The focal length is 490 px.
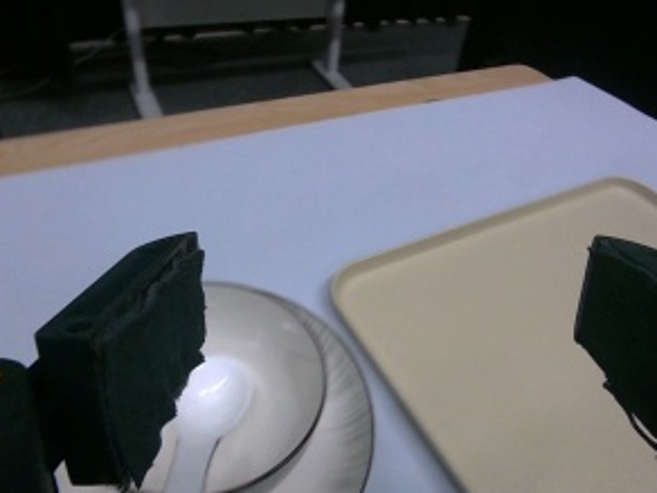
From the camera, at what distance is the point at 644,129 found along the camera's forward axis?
2.049ft

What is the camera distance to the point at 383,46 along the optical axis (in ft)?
7.85

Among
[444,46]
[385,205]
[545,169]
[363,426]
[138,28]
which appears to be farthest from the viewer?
[444,46]

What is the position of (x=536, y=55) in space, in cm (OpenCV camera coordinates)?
(59.6, -54.8, 136.9)

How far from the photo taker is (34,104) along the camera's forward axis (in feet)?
5.63

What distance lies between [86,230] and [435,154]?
13.61 inches

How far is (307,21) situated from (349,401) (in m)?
2.37

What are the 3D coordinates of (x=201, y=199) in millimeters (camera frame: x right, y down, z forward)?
(-111, -41, 431)

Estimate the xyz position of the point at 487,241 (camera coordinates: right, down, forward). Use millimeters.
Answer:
(139, -4, 423)

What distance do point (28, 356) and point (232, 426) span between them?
14.4 centimetres

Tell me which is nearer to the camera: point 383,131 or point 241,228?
point 241,228

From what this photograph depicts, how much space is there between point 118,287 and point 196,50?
2321 millimetres

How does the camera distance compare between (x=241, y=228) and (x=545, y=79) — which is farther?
(x=545, y=79)

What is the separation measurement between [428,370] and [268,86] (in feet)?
6.02

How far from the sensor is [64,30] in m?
1.63

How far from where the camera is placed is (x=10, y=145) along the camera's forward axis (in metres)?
0.50

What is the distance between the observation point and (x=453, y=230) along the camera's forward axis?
41.4 centimetres

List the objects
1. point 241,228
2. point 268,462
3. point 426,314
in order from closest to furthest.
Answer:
point 268,462, point 426,314, point 241,228

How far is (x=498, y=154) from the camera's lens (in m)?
0.54

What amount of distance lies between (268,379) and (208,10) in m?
1.83

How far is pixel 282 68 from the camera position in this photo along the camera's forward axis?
2110mm

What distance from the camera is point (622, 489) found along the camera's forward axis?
27.4 cm
